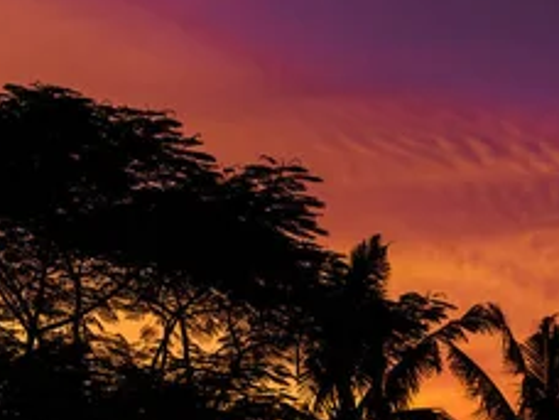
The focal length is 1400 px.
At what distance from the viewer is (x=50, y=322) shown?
114 ft

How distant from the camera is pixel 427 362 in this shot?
38.3 metres

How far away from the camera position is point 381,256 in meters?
38.1

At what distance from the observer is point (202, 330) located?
120 feet

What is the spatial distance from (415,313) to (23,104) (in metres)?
12.6

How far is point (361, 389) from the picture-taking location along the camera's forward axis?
127ft

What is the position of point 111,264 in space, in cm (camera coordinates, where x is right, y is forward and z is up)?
(-413, 3423, -133)

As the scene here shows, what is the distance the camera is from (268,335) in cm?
3663

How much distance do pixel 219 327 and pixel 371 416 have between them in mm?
5039

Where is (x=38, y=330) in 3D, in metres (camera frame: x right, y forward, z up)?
(-5.83, 33.44, -2.91)

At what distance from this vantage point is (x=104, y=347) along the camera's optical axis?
34.9m

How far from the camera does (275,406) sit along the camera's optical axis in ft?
93.1

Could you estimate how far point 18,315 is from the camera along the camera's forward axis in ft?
112

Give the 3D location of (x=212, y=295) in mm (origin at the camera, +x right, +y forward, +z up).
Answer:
(-1716, 35620, -2187)

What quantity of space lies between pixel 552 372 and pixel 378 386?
6.05 metres
